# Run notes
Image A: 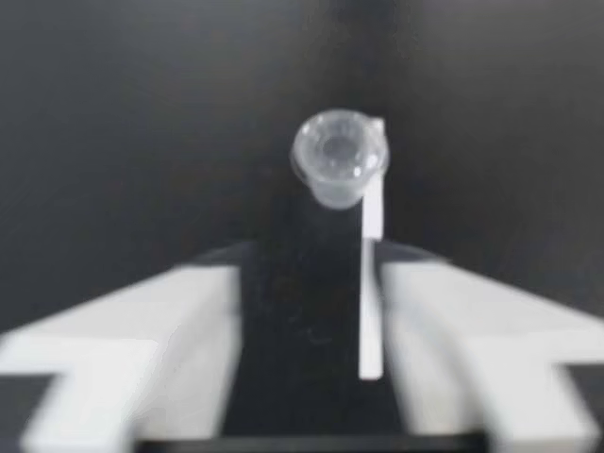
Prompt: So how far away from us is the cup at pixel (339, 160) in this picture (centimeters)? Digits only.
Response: 27.9

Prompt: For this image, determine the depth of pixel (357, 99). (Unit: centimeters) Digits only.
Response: 34.1

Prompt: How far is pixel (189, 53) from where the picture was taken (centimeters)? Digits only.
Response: 36.1

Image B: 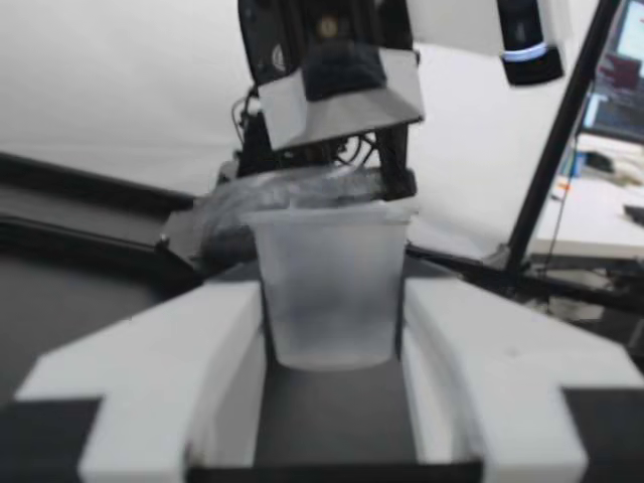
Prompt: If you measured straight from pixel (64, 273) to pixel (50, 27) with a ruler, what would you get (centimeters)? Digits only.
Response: 40.4

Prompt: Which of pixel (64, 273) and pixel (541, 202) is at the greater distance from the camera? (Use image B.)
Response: pixel (541, 202)

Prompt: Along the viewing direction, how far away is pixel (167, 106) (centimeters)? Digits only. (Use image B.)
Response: 85.3

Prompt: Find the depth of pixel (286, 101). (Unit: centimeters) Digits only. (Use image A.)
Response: 34.2

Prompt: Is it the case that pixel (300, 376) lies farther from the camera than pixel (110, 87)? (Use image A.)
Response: nope

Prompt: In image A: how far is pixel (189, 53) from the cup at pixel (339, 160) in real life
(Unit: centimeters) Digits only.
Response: 14.0

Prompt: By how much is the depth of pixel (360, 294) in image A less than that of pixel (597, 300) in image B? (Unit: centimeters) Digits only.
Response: 52.7

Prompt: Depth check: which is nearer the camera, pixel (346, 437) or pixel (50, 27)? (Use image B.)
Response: pixel (346, 437)

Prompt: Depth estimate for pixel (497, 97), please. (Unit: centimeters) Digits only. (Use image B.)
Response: 79.3

